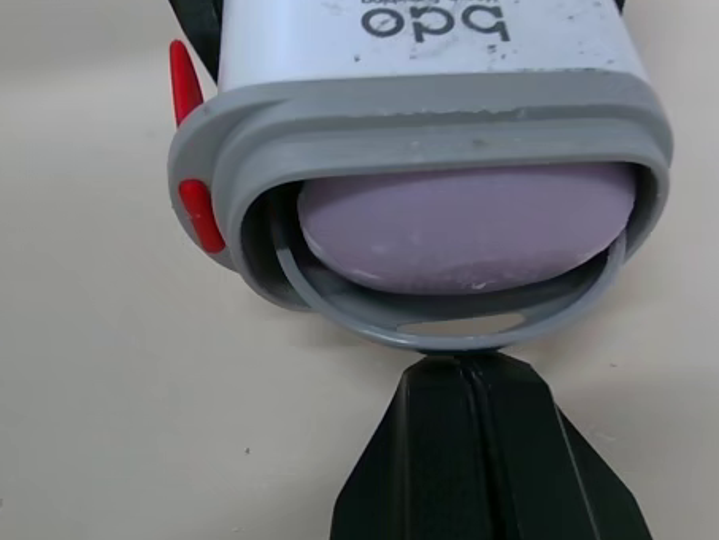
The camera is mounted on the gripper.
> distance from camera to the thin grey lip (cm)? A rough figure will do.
Around 9 cm.
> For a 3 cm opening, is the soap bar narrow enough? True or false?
True.
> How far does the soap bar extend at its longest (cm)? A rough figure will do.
Around 4 cm.
